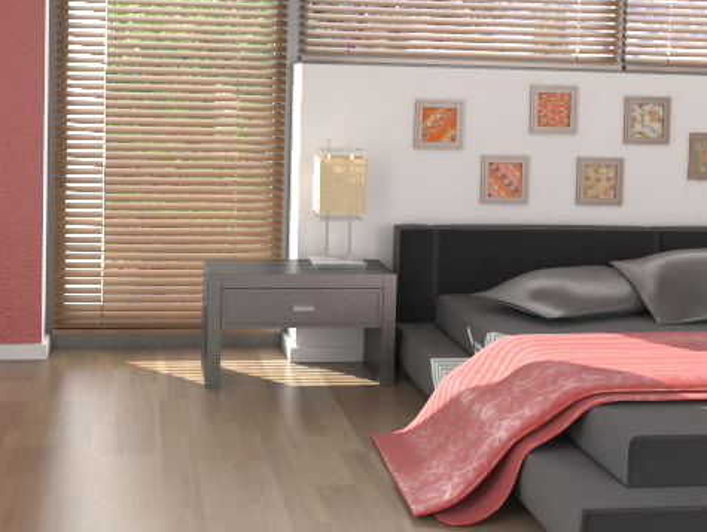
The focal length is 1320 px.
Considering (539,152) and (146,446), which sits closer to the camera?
(146,446)

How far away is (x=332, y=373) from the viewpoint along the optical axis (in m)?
5.19

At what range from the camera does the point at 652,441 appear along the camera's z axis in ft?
10.5

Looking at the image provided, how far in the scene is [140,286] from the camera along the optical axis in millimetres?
5538

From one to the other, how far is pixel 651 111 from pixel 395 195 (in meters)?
1.14

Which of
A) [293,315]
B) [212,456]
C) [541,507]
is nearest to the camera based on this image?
[541,507]

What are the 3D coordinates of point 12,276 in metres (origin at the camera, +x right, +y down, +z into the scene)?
(-1.34, 0.04, 5.26)

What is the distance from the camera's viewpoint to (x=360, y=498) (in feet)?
12.1

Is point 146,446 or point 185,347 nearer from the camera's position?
point 146,446

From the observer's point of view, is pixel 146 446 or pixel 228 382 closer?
pixel 146 446

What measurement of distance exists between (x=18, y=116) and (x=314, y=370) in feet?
5.01

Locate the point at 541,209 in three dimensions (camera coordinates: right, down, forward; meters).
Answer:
(0.78, -0.24, 5.46)

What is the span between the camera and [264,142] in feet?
18.1

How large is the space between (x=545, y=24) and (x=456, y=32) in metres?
0.40

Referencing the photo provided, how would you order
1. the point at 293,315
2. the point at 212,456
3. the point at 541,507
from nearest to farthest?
the point at 541,507 → the point at 212,456 → the point at 293,315

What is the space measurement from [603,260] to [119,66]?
214cm

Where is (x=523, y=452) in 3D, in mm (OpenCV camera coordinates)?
(441, 481, 3468)

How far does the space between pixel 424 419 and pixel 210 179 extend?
5.80 feet

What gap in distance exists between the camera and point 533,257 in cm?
529

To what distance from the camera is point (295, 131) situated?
17.7 ft

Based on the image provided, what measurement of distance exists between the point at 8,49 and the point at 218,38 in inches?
33.3

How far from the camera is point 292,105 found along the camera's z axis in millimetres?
5523

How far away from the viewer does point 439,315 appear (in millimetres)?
5170
